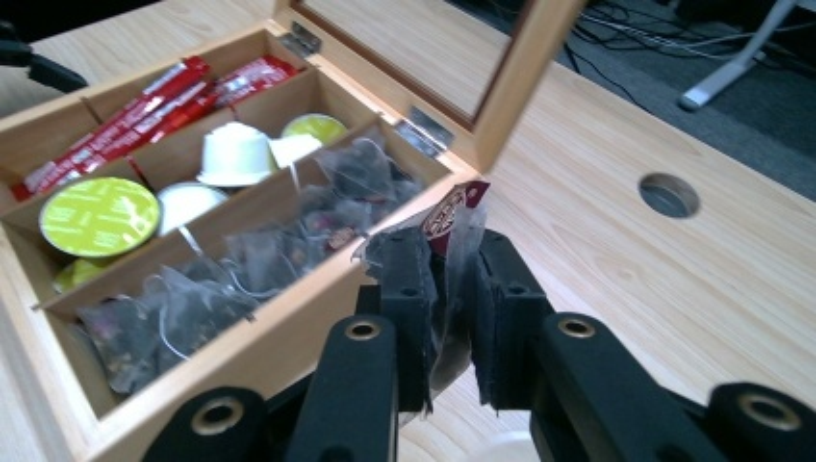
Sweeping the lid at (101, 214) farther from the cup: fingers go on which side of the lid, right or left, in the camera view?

right

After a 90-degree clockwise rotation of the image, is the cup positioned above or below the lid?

below

